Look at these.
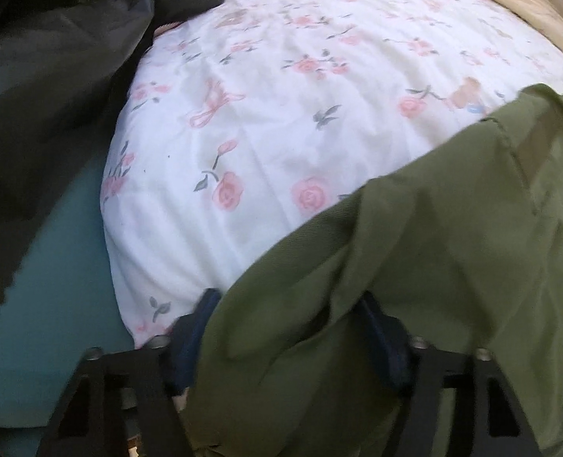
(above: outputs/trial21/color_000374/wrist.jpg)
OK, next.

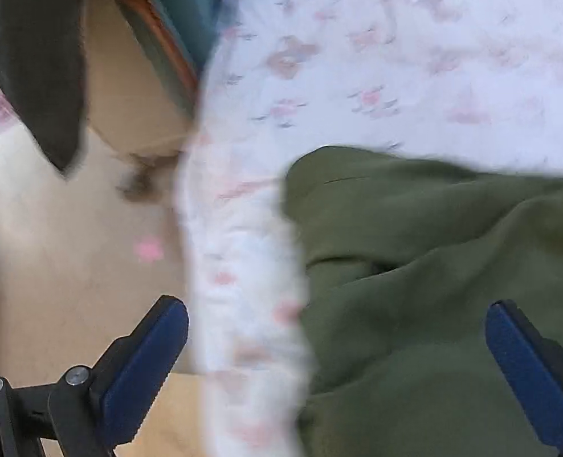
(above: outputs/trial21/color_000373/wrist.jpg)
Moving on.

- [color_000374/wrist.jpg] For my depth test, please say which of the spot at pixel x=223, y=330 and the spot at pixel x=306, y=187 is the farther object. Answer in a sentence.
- Depth comparison of the spot at pixel x=223, y=330 and the spot at pixel x=306, y=187: the farther is the spot at pixel x=306, y=187.
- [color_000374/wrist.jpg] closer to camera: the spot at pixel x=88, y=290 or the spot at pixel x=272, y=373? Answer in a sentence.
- Measured from the camera, the closer of the spot at pixel x=88, y=290 and the spot at pixel x=272, y=373 is the spot at pixel x=272, y=373.
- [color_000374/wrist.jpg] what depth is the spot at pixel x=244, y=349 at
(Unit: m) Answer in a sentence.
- The camera sees the spot at pixel x=244, y=349 at a depth of 0.085 metres.
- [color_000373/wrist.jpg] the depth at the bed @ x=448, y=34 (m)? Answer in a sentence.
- The estimated depth of the bed @ x=448, y=34 from the camera is 0.357 metres.
